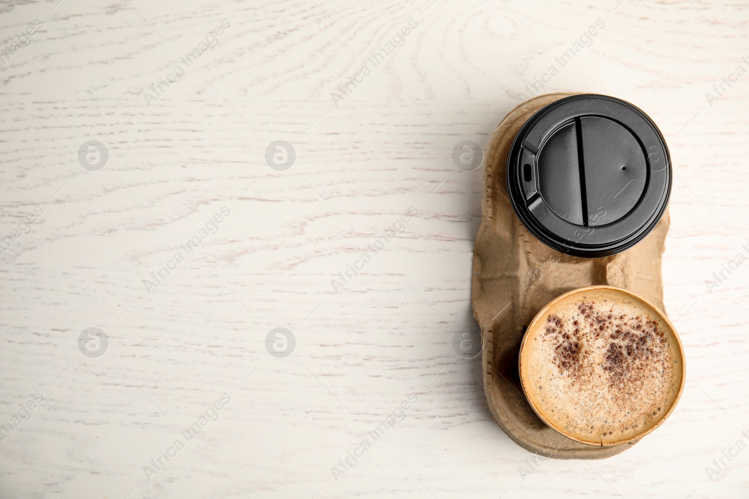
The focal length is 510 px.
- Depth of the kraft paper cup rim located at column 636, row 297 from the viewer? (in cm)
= 27.1
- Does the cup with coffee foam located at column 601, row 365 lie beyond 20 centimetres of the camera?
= yes
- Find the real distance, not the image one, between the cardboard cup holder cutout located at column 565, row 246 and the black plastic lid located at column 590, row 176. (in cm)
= 4.2
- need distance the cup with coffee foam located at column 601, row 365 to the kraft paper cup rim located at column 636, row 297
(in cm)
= 4.3
